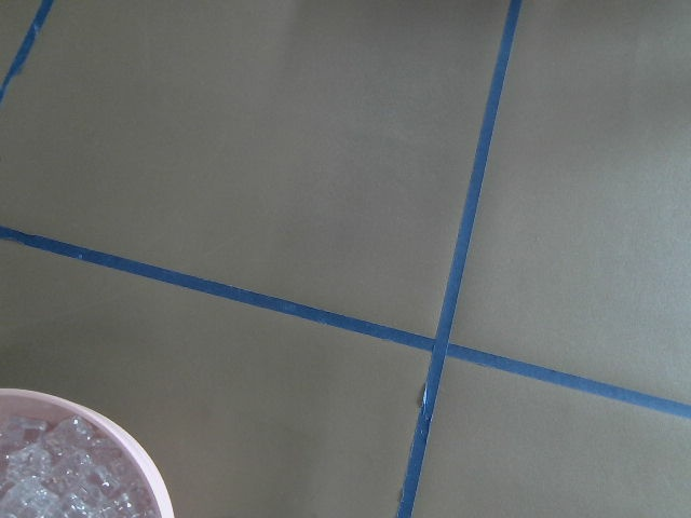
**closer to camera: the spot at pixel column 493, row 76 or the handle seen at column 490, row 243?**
Not in this picture

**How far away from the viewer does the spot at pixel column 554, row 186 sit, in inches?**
16.4

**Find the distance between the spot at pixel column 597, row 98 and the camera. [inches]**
17.2

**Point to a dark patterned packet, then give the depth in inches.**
Not in the image

